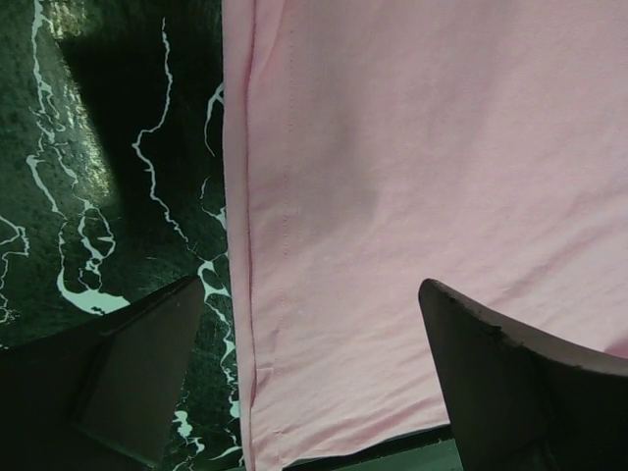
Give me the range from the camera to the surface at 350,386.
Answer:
26.0 cm.
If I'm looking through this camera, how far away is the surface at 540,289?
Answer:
25.9 cm.
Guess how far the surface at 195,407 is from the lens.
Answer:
22.6 cm.
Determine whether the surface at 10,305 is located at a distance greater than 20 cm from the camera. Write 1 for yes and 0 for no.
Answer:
0
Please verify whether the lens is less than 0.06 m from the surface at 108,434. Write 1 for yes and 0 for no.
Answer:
0
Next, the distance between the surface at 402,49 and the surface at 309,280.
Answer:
11.1 cm.
